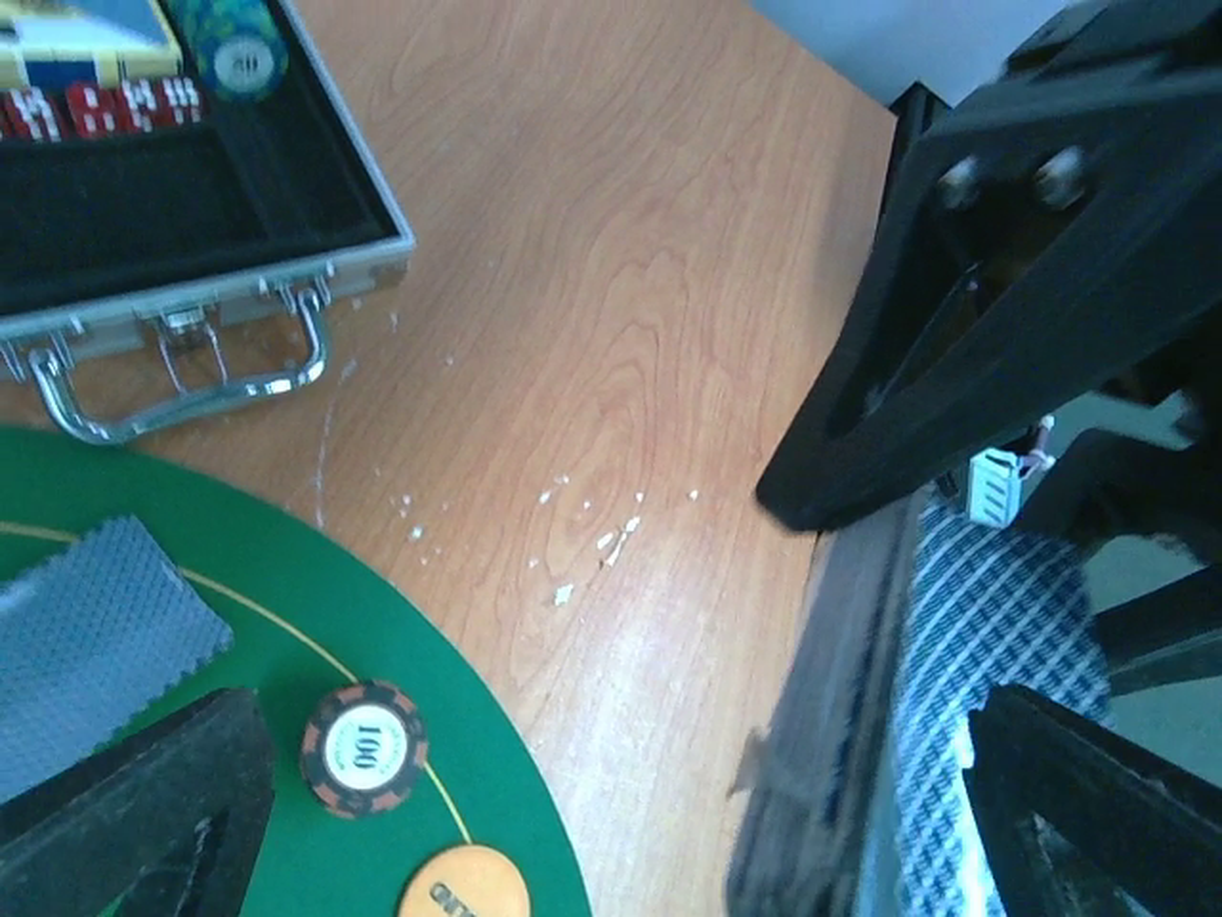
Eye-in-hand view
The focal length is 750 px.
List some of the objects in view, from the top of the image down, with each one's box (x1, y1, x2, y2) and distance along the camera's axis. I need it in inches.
1. green poker chip: [168, 0, 288, 101]; 12.9 in
2. red dice: [155, 76, 204, 126]; 12.8 in
3. red dice: [116, 80, 162, 132]; 12.5 in
4. red dice: [65, 84, 124, 139]; 12.1 in
5. green felt mat: [0, 428, 590, 917]; 11.3 in
6. gray cloth: [894, 502, 1109, 917]; 4.7 in
7. gray cloth: [0, 518, 233, 802]; 9.9 in
8. black poker chip: [300, 680, 428, 818]; 9.7 in

